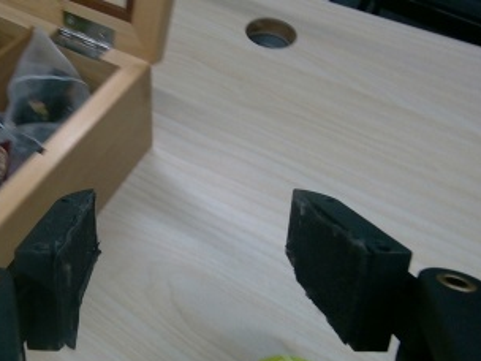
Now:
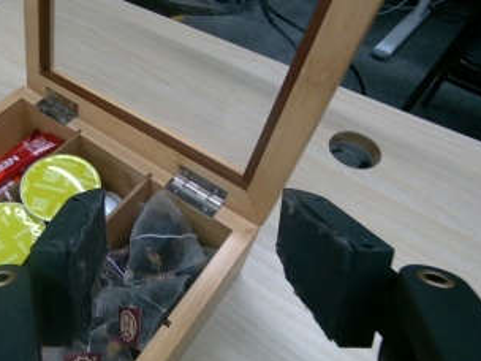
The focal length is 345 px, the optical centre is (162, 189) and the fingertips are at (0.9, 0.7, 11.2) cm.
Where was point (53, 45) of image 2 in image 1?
out of view
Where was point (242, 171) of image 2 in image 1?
[124, 3]
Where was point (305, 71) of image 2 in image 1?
out of view
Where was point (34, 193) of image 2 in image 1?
out of view
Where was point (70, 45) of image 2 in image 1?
out of view
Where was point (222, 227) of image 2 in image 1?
[109, 65]
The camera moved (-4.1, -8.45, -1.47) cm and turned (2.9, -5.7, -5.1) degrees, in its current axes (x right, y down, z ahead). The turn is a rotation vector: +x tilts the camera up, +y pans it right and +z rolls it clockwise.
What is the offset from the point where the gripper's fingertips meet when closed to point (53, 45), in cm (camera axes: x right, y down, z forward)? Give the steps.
In image 1: out of view, so can't triangulate
Estimated depth ≈ 26.6 cm
Right of the camera = (x - centre x) * depth / focal length = (53 - 162) * 26.6 / 345 = -8.4 cm
Down from the camera = (y - centre y) * depth / focal length = (45 - 189) * 26.6 / 345 = -11.1 cm
Offset = (right, down, depth) - fingertips = (-8.4, -11.1, 26.6) - (0.9, 0.7, 11.2) = (-9.3, -11.8, 15.4) cm
Is that point where the fingertips would close? no
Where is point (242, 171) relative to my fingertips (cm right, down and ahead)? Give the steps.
In image 1: (124, 3)
Lens distortion: small
Without the rotation = (124, 3) rotated by (-2.9, 5.7, 5.1) degrees = (174, 25)
Parallax in y = 25 - 171 = -146 px
Pixels from centre = 25 - 189 = -164 px
Depth = (focal length * move down - pixels from centre * move ahead) / parallax = (345 * (-8.45) - (-164) * (-1.47)) / (-146) = (-2915.25 - 241.08) / (-146) = -3156.33 / (-146) = 21.6 cm
Right of the camera = (x - centre x) * depth / focal length = (242 - 162) * 21.6 / 345 = 5.0 cm
Down from the camera = (y - centre y) * depth / focal length = (171 - 189) * 21.6 / 345 = -1.1 cm
Offset = (right, down, depth) - fingertips = (5.0, -1.1, 21.6) - (0.9, 0.7, 11.2) = (4.1, -1.8, 10.4) cm
Is that point where the fingertips would close? no
